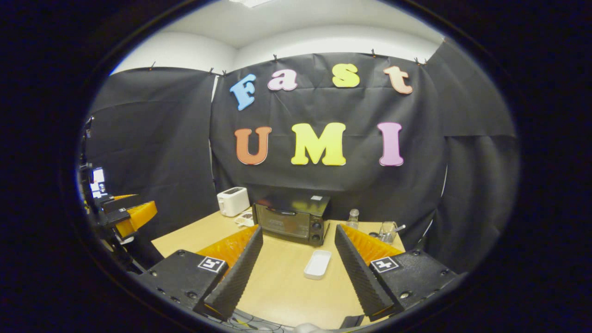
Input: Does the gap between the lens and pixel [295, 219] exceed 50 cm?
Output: Yes.
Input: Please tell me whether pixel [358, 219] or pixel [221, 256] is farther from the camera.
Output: pixel [358, 219]
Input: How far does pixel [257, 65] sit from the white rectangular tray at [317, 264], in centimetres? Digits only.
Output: 155.5
